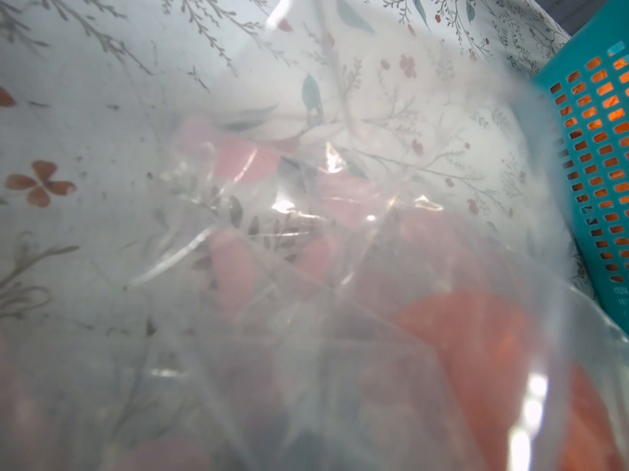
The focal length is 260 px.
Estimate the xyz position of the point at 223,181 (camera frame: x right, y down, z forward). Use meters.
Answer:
(-0.033, -0.019, 0.100)

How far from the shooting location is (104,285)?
79 mm

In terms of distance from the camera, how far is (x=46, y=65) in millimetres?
85

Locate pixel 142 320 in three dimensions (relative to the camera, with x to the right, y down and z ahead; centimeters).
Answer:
(-4.9, 2.3, 8.0)

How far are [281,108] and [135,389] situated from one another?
108 mm

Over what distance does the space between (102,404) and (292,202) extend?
0.080m

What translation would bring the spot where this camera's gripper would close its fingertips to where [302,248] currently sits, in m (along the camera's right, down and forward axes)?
(-0.012, -0.045, 0.013)

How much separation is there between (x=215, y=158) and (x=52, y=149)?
4.3cm

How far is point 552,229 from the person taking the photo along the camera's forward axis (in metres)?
0.225

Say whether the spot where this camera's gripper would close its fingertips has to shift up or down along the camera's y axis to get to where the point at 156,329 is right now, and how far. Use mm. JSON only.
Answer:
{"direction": "up", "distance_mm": 25}

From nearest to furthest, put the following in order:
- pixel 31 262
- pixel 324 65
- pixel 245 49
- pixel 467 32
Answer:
1. pixel 31 262
2. pixel 245 49
3. pixel 324 65
4. pixel 467 32

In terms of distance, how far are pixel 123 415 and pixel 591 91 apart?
33.9 centimetres

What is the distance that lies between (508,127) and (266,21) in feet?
0.746

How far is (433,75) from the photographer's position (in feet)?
0.625

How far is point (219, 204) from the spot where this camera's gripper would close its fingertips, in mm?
73

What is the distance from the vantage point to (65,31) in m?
0.089

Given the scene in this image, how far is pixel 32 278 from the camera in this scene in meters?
0.073

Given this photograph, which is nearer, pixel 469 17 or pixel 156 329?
pixel 156 329

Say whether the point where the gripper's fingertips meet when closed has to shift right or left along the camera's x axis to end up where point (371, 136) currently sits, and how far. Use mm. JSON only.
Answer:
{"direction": "right", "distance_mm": 24}

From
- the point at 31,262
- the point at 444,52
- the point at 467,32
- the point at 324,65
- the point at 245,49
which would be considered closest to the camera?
the point at 31,262

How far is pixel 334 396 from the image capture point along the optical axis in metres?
0.099

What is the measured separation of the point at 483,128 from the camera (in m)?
0.208

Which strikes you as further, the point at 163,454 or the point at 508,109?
the point at 508,109

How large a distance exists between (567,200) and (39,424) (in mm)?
357

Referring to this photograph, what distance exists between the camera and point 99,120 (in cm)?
8.8

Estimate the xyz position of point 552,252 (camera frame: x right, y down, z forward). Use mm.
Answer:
(207, 13, 214)
